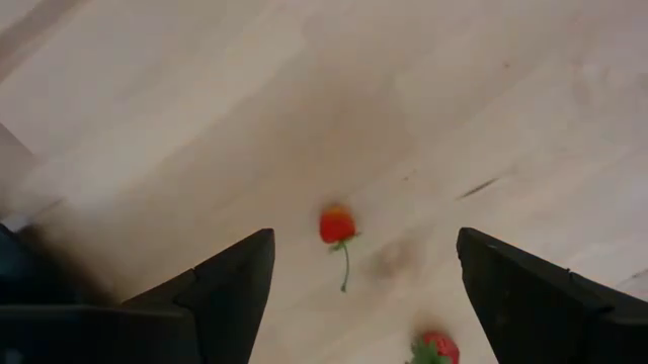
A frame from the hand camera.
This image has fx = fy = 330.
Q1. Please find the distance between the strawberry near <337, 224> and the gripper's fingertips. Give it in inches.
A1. 4.4 inches.

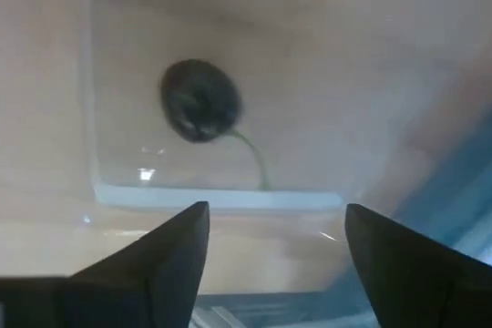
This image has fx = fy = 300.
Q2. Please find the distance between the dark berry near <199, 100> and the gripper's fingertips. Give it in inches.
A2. 2.0 inches.

